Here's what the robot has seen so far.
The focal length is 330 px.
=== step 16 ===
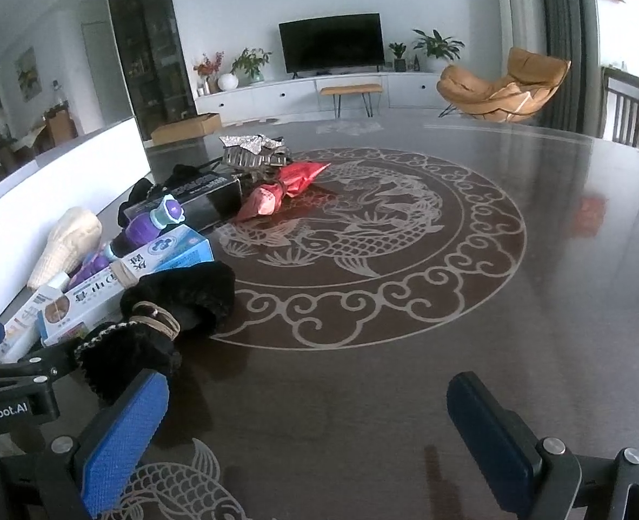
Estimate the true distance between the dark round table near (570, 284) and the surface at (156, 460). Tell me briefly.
Approximately 288 millimeters.
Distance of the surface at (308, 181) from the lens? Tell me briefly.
Estimated at 342 millimeters.
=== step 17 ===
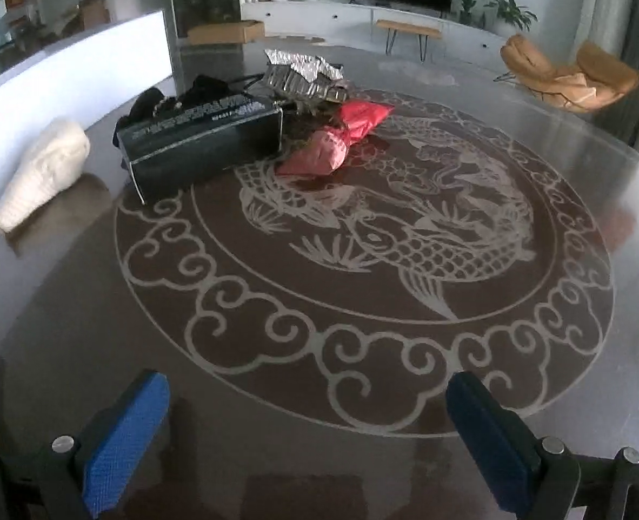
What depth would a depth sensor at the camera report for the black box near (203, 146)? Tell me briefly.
200 millimeters from the camera.
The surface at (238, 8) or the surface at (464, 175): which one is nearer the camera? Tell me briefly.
The closer one is the surface at (464, 175).
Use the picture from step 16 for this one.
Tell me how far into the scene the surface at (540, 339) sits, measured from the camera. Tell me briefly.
Maybe 165 millimeters.
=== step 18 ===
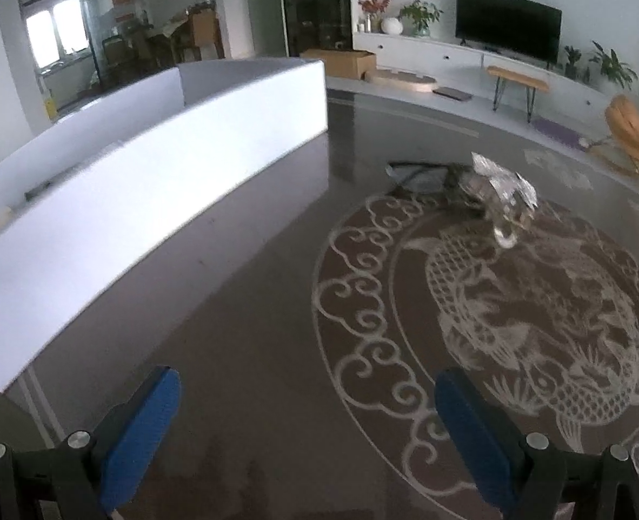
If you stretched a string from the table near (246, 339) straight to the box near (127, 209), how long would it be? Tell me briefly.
roughly 145 millimeters
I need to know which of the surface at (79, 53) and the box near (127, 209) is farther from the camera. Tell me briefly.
I think the surface at (79, 53).
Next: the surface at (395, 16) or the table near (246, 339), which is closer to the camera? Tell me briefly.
The table near (246, 339), it seems.
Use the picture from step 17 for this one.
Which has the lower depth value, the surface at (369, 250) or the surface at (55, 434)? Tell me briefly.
The surface at (55, 434) is the nearer one.
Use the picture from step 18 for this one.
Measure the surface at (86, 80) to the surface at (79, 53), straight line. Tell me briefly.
440 millimeters or so.
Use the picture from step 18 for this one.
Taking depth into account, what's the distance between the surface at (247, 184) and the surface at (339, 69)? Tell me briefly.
~2742 millimeters
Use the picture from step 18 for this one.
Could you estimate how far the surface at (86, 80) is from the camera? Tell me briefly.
That's 3225 millimeters.
